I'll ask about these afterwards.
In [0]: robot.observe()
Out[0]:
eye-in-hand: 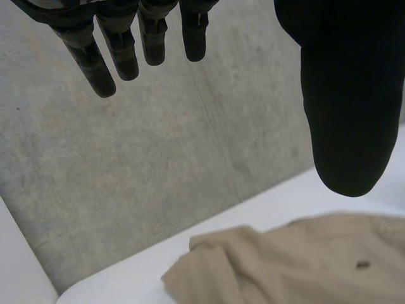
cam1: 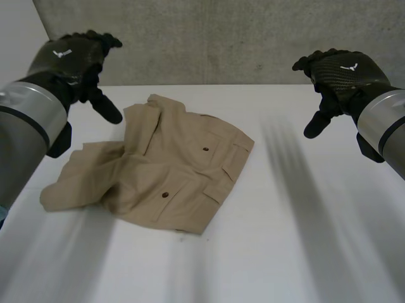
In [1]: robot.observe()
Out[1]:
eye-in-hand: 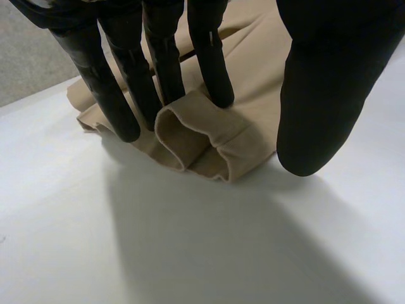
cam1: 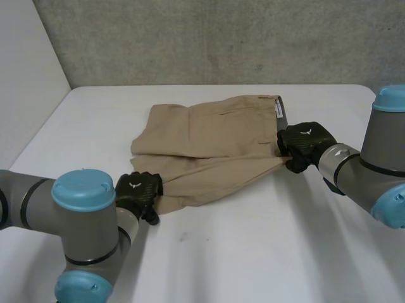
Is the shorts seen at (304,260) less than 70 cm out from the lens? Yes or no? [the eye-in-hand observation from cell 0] Yes.
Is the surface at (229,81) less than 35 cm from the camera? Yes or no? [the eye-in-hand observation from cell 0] No.
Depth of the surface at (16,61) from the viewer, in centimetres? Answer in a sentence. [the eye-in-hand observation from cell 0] The surface at (16,61) sits about 58.6 cm away.
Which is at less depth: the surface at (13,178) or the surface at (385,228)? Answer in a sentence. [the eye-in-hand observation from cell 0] It's the surface at (385,228).
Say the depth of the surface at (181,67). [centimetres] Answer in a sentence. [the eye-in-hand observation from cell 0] I'd say 67.3 cm.
